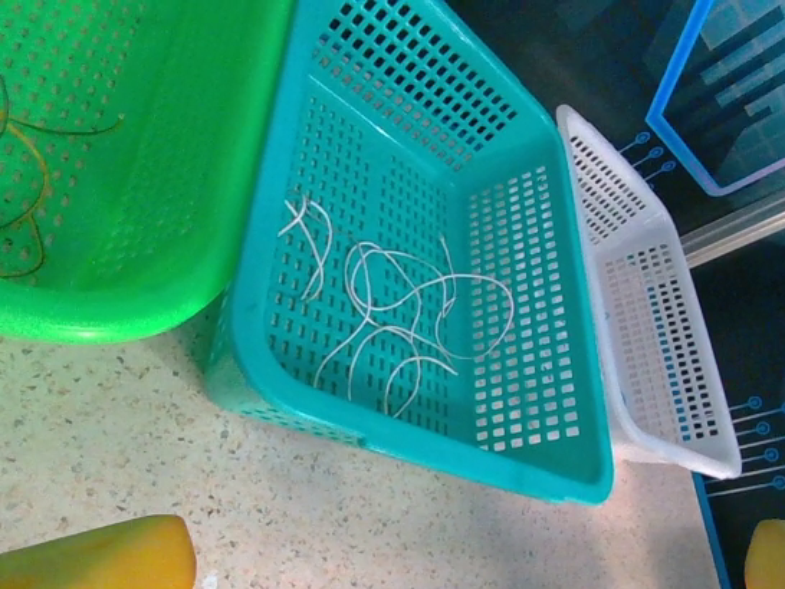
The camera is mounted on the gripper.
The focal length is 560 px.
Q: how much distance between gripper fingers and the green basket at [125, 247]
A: The green basket at [125, 247] sits 9 in from the gripper's fingertips.
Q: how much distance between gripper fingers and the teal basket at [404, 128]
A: The teal basket at [404, 128] sits 18 in from the gripper's fingertips.
